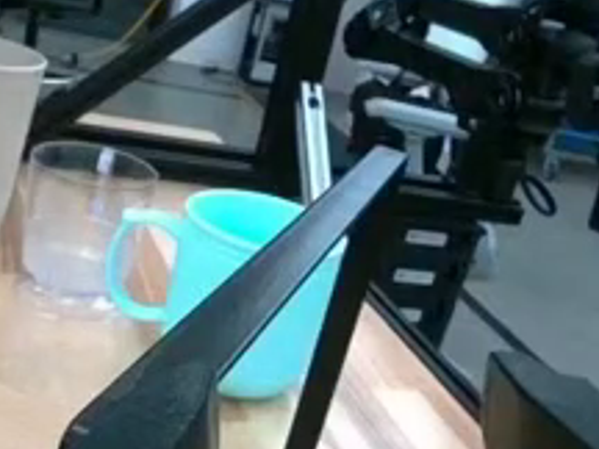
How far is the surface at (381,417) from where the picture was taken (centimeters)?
Roughly 49.1 cm from the viewpoint.
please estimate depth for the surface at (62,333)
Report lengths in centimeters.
Close to 48.0 cm.
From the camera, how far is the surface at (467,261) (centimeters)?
It's about 94.7 cm away.
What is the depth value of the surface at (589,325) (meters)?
I'd estimate 2.985 m.
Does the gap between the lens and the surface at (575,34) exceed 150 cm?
no
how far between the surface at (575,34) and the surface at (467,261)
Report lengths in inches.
Just about 11.0 in.
